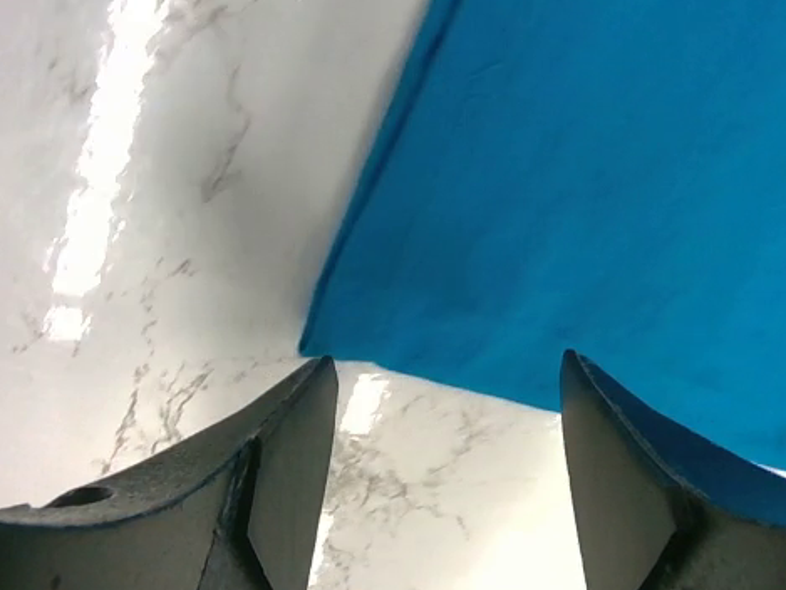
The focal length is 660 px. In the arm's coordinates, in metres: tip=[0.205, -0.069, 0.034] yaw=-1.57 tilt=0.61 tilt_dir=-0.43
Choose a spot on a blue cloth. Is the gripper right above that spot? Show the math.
Blue cloth: pixel (674, 155)
Spot straight below the gripper: (419, 336)
Error right in the image: about 0.069 m
Error up in the image: about 0.044 m
Image right, in the arm's axes = (cos(yaw), sin(yaw)) = (cos(-1.57), sin(-1.57)) = (0.001, -1.000)
Image up, in the arm's axes = (-sin(yaw), cos(yaw)) = (1.000, 0.001)
Move = error right * image right + error up * image up = 0.069 * (0.001, -1.000) + 0.044 * (1.000, 0.001) = (0.044, -0.069) m
Goal = tip + move = (0.205, -0.069) + (0.044, -0.069) = (0.249, -0.138) m
Length of the move = sqrt(0.044^2 + (-0.069)^2) = 0.082 m
Lined up (within 0.02 m)? 0.082 >= 0.02, so no
